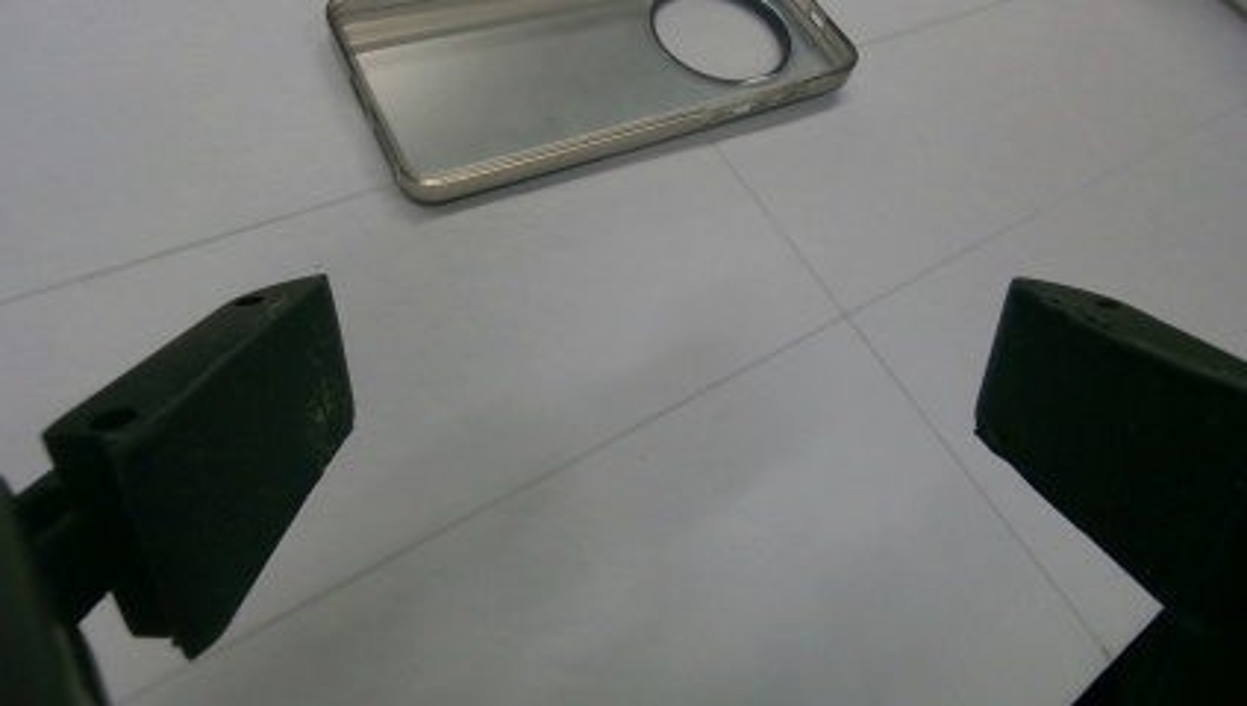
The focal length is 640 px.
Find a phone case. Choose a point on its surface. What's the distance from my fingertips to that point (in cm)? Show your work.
Where the fingertips would meet: pixel (651, 325), depth ≈ 10.8 cm
Phone case: pixel (513, 89), depth ≈ 20.3 cm
Forward = object depth − fingertip depth = 20.3 − 10.8 = 9.5 cm
Right of the fingertips ≈ -4.0 cm
Down from the fingertips ≈ -7.9 cm
Distance = √(forward² + right² + down²) = √(9.5² + (-4.0)² + (-7.9)²) = 13.0 cm
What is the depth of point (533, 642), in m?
0.134
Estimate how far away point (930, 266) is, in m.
0.206
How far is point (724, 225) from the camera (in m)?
0.196
